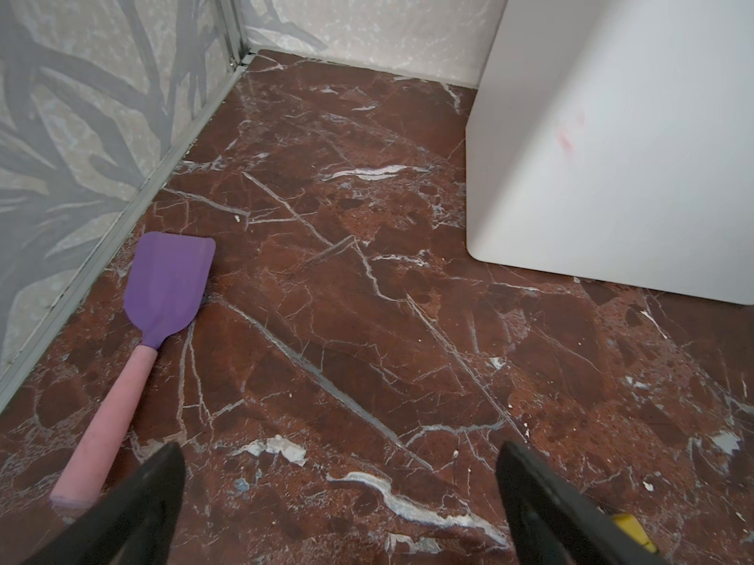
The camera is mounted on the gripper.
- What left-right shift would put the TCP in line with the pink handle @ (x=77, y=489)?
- About 0.165 meters to the left.
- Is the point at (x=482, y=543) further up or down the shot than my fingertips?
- In the shot, the point at (x=482, y=543) appears further down.
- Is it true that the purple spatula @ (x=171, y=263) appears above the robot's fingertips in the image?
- Yes.
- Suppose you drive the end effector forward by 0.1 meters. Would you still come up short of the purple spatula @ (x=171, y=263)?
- Yes
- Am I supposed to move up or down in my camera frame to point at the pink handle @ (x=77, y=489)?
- Down from the camera's view.
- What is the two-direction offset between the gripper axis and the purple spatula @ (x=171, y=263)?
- The gripper should go 0.149 meters to the left and 0.027 meters down.
